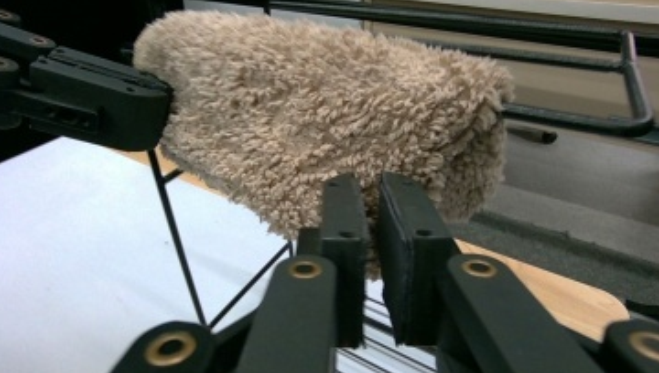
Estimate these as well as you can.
Q: distance from camera to the surface at (586,322)? Use m. Number only.
A: 0.377
Q: How far off is the surface at (280,172) from whoever took this picture? Use m. Number only.
A: 0.121
Q: From the camera, how far is the surface at (495,286)? Use m. Number only.
A: 0.062
Q: How far does the surface at (399,185) sit from the surface at (226,112)? Use m. Number only.
A: 0.072
Q: Report the depth value at the surface at (363,366). Use m. Number only.
A: 0.329
